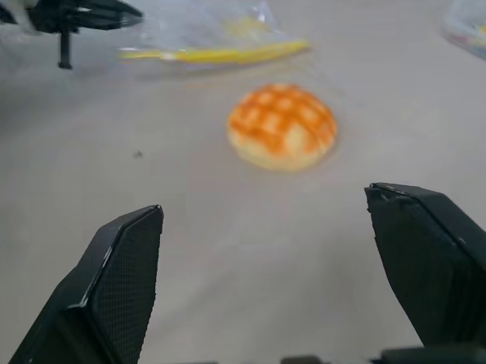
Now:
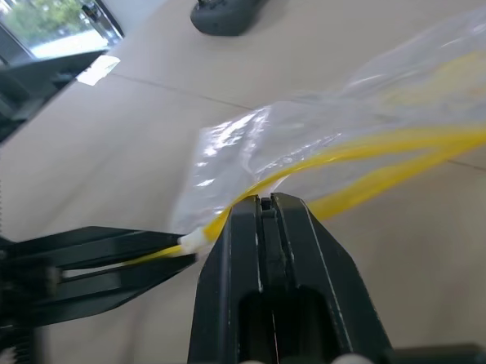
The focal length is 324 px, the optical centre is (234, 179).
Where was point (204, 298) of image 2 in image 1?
on the gripper
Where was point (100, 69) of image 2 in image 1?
out of view
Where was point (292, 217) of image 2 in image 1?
on the gripper
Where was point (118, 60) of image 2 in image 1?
out of view
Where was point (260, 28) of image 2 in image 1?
out of view
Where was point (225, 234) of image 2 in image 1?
on the gripper
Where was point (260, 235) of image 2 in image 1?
on the gripper
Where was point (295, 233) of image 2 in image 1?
on the gripper
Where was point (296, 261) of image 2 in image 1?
on the gripper
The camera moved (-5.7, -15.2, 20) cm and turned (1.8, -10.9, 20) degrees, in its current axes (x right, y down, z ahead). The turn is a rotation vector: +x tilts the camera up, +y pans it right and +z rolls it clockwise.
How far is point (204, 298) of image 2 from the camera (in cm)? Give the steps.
In image 1: it moves with the camera, so can't triangulate
Depth: about 6.1 cm
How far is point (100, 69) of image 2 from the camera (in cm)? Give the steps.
In image 1: out of view, so can't triangulate
Depth: about 57.3 cm
